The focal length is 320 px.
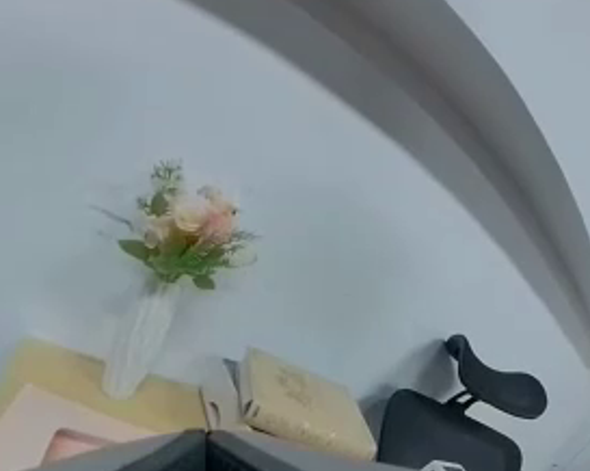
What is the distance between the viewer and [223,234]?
38.6cm

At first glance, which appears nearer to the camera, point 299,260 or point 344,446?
point 344,446

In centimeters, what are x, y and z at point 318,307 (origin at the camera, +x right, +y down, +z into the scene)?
(5.1, 14.5, 65.9)

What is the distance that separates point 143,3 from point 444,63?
0.525m

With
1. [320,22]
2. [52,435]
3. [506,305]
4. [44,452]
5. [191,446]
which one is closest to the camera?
[191,446]

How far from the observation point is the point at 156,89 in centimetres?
44.5

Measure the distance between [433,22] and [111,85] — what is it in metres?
0.513

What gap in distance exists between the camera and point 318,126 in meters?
0.572

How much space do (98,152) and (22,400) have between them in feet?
1.184

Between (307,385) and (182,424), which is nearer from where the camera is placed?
(182,424)

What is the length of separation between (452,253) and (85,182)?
80.0 cm

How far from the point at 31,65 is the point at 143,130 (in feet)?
0.655

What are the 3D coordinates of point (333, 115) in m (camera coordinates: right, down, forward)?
(0.072, -0.211, 0.580)

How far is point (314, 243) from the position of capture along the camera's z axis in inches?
24.37

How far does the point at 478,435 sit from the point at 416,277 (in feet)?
1.766

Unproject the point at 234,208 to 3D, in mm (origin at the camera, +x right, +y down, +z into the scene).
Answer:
(-83, -39, 451)

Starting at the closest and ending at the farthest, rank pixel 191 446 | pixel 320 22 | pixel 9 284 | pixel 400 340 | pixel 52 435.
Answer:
pixel 191 446 → pixel 52 435 → pixel 9 284 → pixel 320 22 → pixel 400 340

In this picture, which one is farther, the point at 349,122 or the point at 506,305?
the point at 506,305

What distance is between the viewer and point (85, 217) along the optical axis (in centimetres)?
43.3

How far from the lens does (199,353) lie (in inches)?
22.32

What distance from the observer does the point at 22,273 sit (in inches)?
15.69

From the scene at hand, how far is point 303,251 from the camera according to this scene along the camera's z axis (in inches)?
24.13

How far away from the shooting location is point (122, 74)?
1.371 feet
